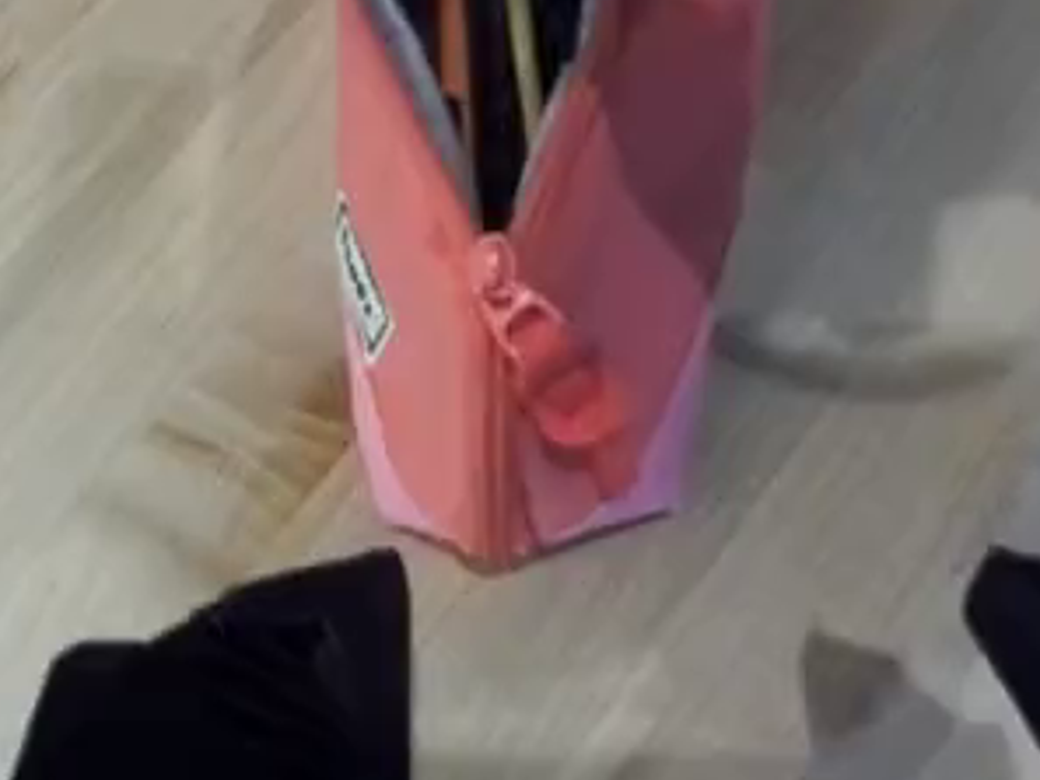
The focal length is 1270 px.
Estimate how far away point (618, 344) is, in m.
0.264
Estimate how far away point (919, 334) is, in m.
0.332
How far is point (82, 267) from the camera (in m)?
0.344
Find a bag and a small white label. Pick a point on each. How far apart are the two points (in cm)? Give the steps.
Bag: at (527, 330), depth ≈ 24.1 cm
Small white label: at (362, 292), depth ≈ 29.5 cm
Gap in the image plane ≈ 3.7 cm
Depth gap = 29.5 - 24.1 = 5.4 cm
Distance = sqrt(gap in the image plane^2 + depth gap^2) = sqrt(3.7^2 + 5.4^2) = 6.5 cm
